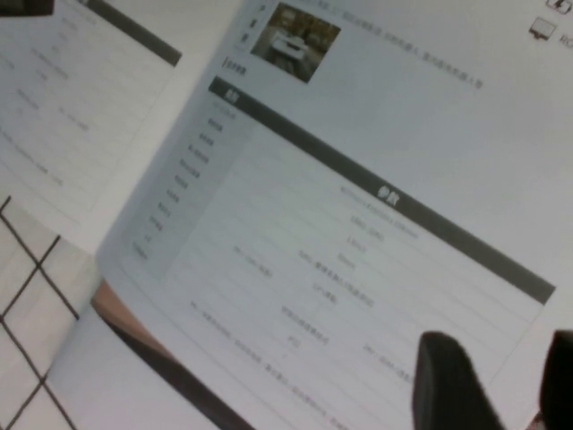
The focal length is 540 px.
Query: How long would a straight line from the spot at <535, 64> to the page at pixel <358, 178> be?
[A] 4.3 centimeters [B] 7.9 centimeters
Result: B
Query: How long would a straight line from the spot at <481, 218> to the spot at <525, 374> be?
[A] 5.9 centimeters [B] 12.9 centimeters
Result: A
Query: How long would a straight line from the spot at <360, 131> to the spot at <318, 414> be?
[A] 11.7 centimeters [B] 2.8 centimeters [C] 24.0 centimeters [D] 5.7 centimeters
Result: A
Query: How long would a straight line from the spot at <230, 296> to the spot at <197, 39> be?
[A] 26.8 centimeters [B] 13.4 centimeters
Result: B
Query: Compute the depth of the page at pixel <358, 178> in camera coordinates.
[A] 75.6 centimeters [B] 41.3 centimeters [C] 22.6 centimeters [D] 12.4 centimeters
Result: C
Query: Which of the two, the spot at <230, 296> or the spot at <525, 374>, is further from the camera?
[A] the spot at <230, 296> [B] the spot at <525, 374>
Result: A
Query: How far is the spot at <535, 64> from me, looking through this camera?
[A] 9.5 centimeters [B] 20.8 centimeters
Result: B
